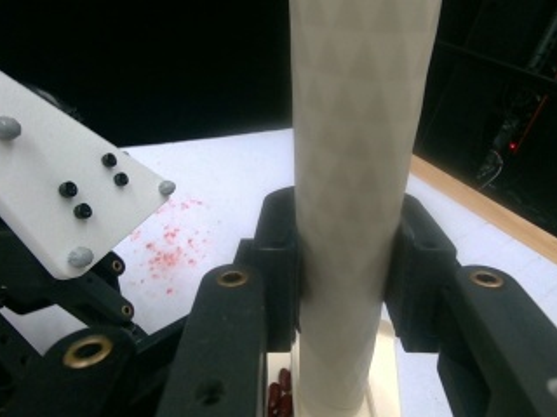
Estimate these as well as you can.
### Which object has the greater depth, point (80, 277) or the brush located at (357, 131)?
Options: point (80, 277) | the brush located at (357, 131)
point (80, 277)

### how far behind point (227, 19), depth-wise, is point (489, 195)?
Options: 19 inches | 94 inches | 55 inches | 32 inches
32 inches

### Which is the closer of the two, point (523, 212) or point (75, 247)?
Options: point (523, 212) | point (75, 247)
point (75, 247)

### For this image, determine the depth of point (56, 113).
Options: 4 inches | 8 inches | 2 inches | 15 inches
4 inches

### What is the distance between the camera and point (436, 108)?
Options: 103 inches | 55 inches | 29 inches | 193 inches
55 inches

